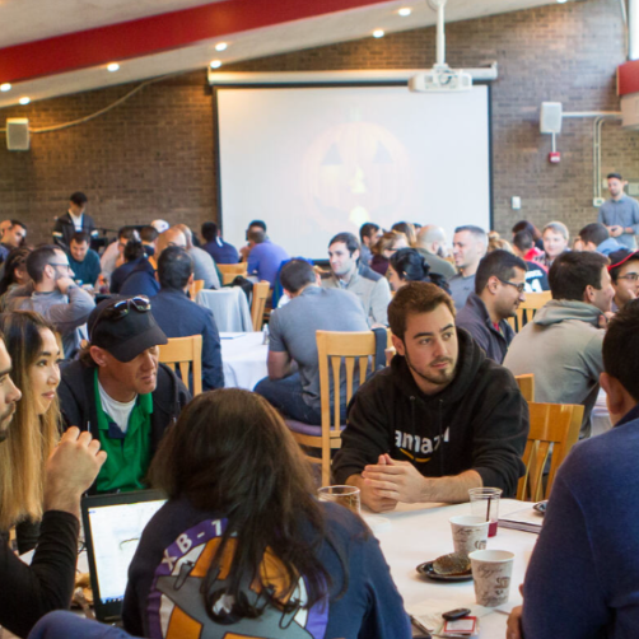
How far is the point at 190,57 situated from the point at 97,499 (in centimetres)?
1403

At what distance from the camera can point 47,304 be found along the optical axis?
630 cm

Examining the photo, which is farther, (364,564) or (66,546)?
(66,546)

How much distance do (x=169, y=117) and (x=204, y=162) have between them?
2.67 ft

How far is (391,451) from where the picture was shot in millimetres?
3291

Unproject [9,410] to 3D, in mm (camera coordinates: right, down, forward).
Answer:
(-600, 178, 2263)

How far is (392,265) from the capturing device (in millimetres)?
7212

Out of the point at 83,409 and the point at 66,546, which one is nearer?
the point at 66,546

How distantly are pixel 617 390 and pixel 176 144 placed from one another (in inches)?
618

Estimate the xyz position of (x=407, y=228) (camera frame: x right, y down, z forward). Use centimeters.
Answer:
(84, -85, 1108)

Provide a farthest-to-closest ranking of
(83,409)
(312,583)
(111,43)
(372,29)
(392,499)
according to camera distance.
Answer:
(372,29), (111,43), (83,409), (392,499), (312,583)

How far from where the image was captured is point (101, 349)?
10.7 feet

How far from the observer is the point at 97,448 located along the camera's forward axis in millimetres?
2355

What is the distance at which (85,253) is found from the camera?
11.5 m

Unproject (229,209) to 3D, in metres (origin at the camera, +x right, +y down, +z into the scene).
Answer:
(-1.29, -1.57, 16.96)

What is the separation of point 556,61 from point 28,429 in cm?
1548

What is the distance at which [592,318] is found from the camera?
426 centimetres

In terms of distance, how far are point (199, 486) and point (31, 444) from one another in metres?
1.05

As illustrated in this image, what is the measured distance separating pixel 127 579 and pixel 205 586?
0.78 feet

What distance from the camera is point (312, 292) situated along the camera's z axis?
5.76 m

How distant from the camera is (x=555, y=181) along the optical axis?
17.1 metres

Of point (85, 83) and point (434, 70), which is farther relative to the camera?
point (85, 83)

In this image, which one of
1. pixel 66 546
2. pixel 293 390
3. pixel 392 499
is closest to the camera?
pixel 66 546
